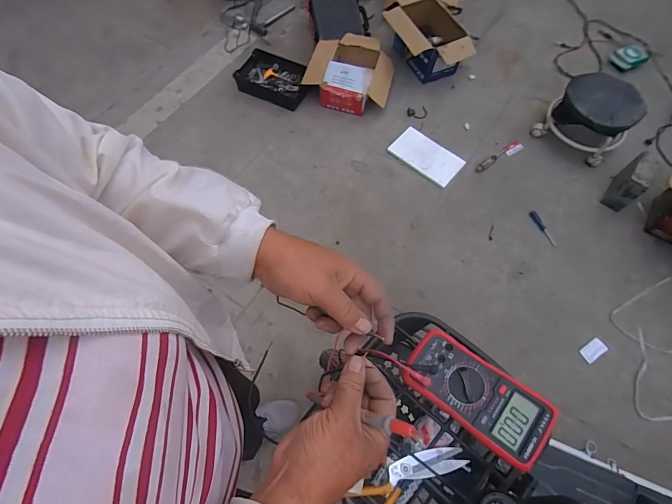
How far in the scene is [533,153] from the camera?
1712mm

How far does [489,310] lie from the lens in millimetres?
1320

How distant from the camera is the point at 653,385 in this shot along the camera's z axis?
1267 mm

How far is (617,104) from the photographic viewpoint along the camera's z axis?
5.104 feet

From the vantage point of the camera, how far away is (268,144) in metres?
1.722

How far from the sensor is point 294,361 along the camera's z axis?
1278 mm

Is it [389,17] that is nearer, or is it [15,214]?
[15,214]

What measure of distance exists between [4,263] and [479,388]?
1.612ft

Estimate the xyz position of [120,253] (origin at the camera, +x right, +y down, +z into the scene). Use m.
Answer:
(-0.137, 0.001, 0.233)

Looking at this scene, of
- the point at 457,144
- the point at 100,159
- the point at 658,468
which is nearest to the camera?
the point at 100,159

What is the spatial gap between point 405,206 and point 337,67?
702mm

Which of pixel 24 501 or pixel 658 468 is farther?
pixel 658 468

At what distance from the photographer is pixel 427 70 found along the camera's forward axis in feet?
5.953

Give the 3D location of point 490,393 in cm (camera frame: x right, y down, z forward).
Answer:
(19.9, 18.3, 47.5)

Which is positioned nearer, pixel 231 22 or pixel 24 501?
pixel 24 501

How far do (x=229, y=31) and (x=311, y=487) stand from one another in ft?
7.668

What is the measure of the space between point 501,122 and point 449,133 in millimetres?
253

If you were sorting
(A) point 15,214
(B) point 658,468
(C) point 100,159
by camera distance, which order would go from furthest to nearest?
(B) point 658,468 → (C) point 100,159 → (A) point 15,214

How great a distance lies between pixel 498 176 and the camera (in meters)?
1.636

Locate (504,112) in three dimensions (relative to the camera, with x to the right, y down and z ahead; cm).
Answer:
(82.2, -68.1, 179.4)

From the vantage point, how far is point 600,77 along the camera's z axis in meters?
1.605

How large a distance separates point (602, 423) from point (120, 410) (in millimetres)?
1495

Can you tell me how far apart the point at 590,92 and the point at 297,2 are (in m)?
1.638
